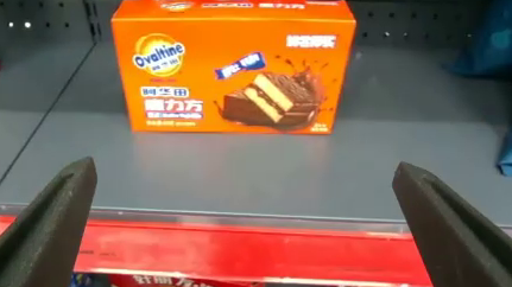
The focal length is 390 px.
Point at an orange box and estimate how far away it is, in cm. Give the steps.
Location: (234, 65)
Endpoints: (120, 67), (345, 67)
Size in the image = 345 - 120 = 225 px
True size ~ 17.8 cm
Distance = focal length * true size / size in the image = 390 * 17.8 / 225 = 30.9 cm
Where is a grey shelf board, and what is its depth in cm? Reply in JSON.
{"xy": [427, 118], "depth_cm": 37.3}
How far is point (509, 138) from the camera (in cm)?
33.0
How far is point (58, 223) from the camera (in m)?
0.093
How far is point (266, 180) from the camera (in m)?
0.304
